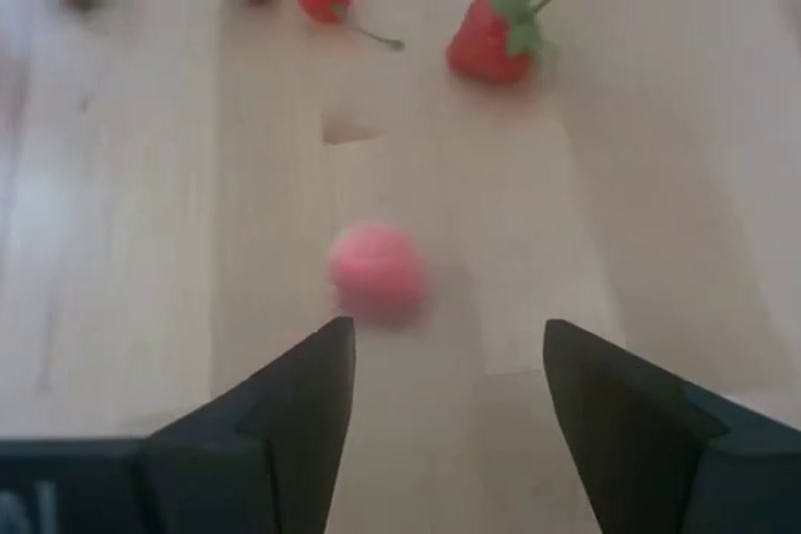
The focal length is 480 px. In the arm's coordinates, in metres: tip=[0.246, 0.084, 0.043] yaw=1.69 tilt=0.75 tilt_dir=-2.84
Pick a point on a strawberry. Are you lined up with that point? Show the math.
Strawberry: pixel (496, 42)
Where the gripper would land if lowered straight down: (470, 381)
Offset right in the image ≈ 0.016 m
Offset up in the image ≈ 0.117 m
Image right, in the arm's axes = (cos(yaw), sin(yaw)) = (cos(1.69), sin(1.69)) = (-0.119, 0.993)
Image up, in the arm's axes = (-sin(yaw), cos(yaw)) = (-0.993, -0.119)
Move = offset right × image right + offset up × image up = 0.016 × (-0.119, 0.993) + 0.117 × (-0.993, -0.119) = (-0.118, 0.002) m
Target = tip + move = (0.246, 0.084) + (-0.118, 0.002) = (0.128, 0.086) m
Length of the move = √((-0.118)² + 0.002²) = 0.118 m
Lined up (within 0.02 m)? 0.118 ≥ 0.02, so no
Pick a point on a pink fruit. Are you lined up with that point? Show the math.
Pink fruit: pixel (377, 272)
Where the gripper would land if lowered straight down: (470, 381)
Offset right in the image ≈ -0.025 m
Offset up in the image ≈ 0.029 m
Image right, in the arm's axes = (cos(yaw), sin(yaw)) = (cos(1.69), sin(1.69)) = (-0.119, 0.993)
Image up, in the arm's axes = (-sin(yaw), cos(yaw)) = (-0.993, -0.119)
Move = offset right × image right + offset up × image up = -0.025 × (-0.119, 0.993) + 0.029 × (-0.993, -0.119) = (-0.026, -0.028) m
Target = tip + move = (0.246, 0.084) + (-0.026, -0.028) = (0.220, 0.056) m
Length of the move = √((-0.026)² + (-0.028)²) = 0.038 m
Lined up (within 0.02 m)? 0.038 ≥ 0.02, so no
